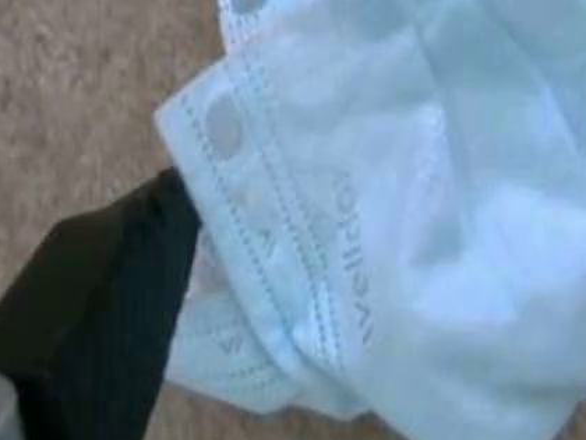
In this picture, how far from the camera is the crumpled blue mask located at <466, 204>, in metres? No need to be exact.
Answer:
Maybe 0.12 m.
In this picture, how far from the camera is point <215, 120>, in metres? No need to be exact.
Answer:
Maybe 0.12 m.
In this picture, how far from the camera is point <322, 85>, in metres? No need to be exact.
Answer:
Maybe 0.12 m.
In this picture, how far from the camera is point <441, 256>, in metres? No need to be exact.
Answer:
Maybe 0.12 m.
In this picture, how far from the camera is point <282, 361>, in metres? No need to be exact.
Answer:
Maybe 0.12 m.
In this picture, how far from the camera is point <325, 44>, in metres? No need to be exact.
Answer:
Maybe 0.12 m.
